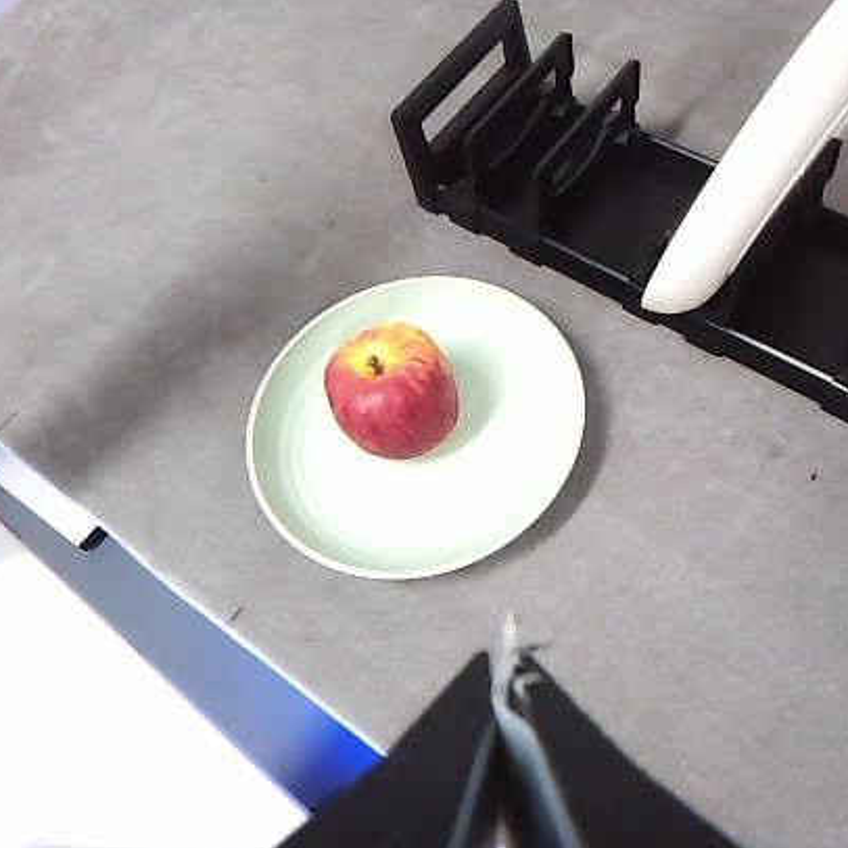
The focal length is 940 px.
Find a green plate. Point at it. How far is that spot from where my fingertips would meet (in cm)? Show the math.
Where the fingertips would meet: pixel (504, 675), depth ≈ 13.4 cm
Green plate: pixel (493, 460), depth ≈ 54.5 cm
Ahead = object depth - fingertip depth = 54.5 - 13.4 = 41.1 cm
Right of the fingertips ≈ -0.6 cm
Down from the fingertips ≈ -4.5 cm
Total distance = sqrt(ahead^2 + right^2 + down^2) = sqrt(41.1^2 + (-0.6)^2 + (-4.5)^2) = 41.3 cm
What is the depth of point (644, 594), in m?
0.504
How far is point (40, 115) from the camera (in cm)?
74.3
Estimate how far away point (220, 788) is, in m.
0.492
